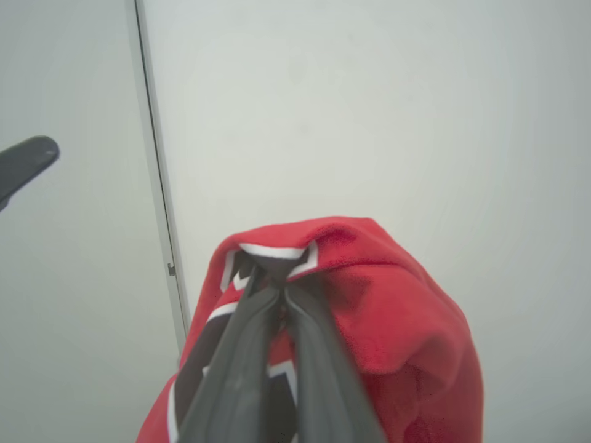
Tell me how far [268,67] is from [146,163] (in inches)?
13.24

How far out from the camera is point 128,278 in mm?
752

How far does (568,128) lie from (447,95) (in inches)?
6.67

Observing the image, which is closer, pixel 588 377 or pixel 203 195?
pixel 588 377

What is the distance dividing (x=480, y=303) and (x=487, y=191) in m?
0.18

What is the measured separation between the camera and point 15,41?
0.57 m

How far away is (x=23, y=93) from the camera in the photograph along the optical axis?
57.3cm

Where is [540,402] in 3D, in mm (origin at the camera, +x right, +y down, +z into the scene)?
(400, 294, 454)

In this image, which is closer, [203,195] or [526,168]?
[526,168]

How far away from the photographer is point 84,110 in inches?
24.68

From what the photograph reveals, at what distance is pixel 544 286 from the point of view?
1.452 feet

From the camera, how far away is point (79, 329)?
613 mm

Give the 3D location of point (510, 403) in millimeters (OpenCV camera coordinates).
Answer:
(365, 309, 478)

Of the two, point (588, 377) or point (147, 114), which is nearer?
point (588, 377)

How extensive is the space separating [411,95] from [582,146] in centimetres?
24.9

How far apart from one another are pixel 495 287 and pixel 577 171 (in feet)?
0.66

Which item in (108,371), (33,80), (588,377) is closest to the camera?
(588,377)

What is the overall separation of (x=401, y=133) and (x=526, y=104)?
0.580ft

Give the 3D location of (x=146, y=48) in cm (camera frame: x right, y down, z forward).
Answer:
(-36.6, -42.4, 76.2)

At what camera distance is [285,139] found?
0.65 m

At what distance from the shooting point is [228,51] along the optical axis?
68.7cm

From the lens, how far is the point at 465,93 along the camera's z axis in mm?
469

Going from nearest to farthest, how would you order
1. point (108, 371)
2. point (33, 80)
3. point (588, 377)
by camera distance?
point (588, 377), point (33, 80), point (108, 371)
